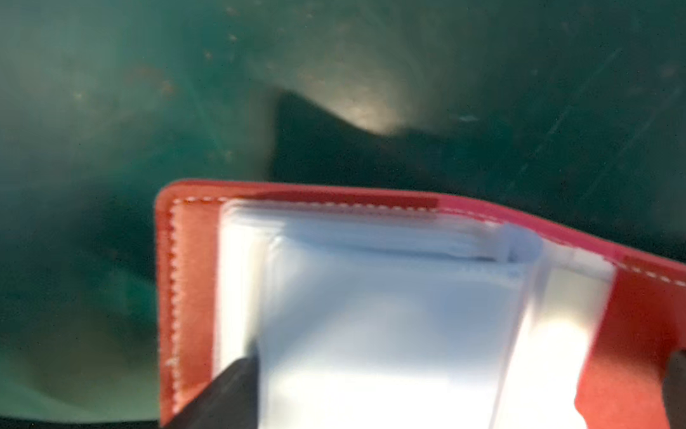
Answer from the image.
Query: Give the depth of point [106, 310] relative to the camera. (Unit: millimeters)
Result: Depth: 166mm.
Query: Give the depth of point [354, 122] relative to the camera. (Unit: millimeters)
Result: Depth: 105mm.
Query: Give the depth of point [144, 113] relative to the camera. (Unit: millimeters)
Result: Depth: 128mm.
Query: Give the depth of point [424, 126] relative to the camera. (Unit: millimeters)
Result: Depth: 98mm.
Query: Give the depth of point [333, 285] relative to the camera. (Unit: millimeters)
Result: Depth: 98mm.
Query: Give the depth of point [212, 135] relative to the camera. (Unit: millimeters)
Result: Depth: 123mm.
